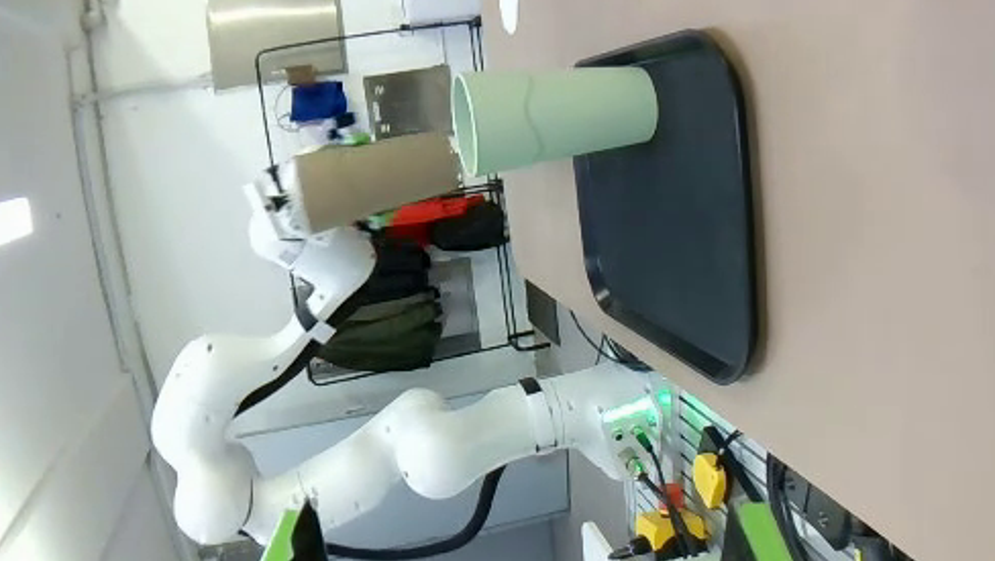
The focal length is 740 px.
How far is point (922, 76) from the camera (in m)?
0.30
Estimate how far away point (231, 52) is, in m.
3.85
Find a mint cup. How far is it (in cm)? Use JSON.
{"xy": [520, 119], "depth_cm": 54.5}
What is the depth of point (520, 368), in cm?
455.1
